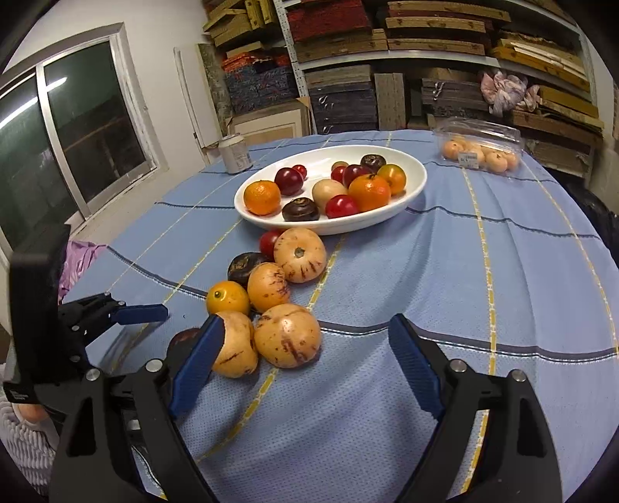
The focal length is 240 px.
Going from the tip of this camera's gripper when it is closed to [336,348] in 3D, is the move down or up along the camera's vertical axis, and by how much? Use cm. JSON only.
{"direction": "down", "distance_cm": 2.8}

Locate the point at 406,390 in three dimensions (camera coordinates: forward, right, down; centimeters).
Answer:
(12.0, 6.2, 8.3)

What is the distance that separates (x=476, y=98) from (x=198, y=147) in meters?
1.728

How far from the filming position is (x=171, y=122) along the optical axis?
1163 millimetres

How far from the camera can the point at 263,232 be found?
288 millimetres

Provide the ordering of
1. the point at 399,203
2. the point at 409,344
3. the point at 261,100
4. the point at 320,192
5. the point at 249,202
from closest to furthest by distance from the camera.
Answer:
the point at 409,344, the point at 399,203, the point at 320,192, the point at 249,202, the point at 261,100

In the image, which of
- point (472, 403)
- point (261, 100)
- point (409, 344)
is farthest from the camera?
point (261, 100)

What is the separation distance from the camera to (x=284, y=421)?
0.120 m

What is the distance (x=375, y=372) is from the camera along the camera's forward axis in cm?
13.4

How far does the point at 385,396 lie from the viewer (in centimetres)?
12.0

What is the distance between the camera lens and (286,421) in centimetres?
12.0

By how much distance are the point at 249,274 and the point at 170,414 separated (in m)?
0.156

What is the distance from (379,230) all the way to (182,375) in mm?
222

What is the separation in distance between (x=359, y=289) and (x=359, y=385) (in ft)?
0.267

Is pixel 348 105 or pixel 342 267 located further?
pixel 348 105

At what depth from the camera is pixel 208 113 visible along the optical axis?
4.457ft

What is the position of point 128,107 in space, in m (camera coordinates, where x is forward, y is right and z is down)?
(0.924, -1.079, -0.893)

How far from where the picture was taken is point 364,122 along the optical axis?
1.204 meters

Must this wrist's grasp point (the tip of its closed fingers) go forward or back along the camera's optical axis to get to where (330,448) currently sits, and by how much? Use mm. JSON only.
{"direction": "back", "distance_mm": 28}

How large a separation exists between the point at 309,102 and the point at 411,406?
1.480m

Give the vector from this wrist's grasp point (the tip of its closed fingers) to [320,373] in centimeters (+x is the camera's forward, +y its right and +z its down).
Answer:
(1.3, 0.8, 4.2)

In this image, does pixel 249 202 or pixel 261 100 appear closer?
pixel 249 202

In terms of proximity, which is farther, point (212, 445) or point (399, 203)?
point (399, 203)

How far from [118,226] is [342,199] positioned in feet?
4.523

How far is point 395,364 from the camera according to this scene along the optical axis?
134 millimetres

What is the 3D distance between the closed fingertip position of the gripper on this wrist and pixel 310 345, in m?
0.020

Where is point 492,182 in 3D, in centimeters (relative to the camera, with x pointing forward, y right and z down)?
(27.4, 29.1, -11.2)
